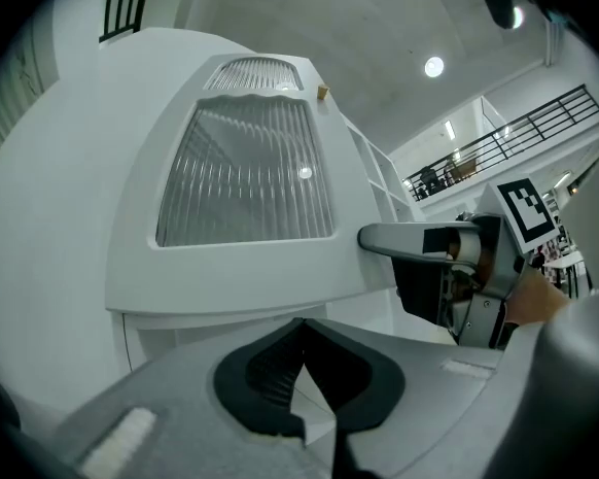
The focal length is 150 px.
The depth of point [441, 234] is 9.5 cm.
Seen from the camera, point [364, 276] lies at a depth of 15.2 cm.
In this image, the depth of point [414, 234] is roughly 11.0 cm.
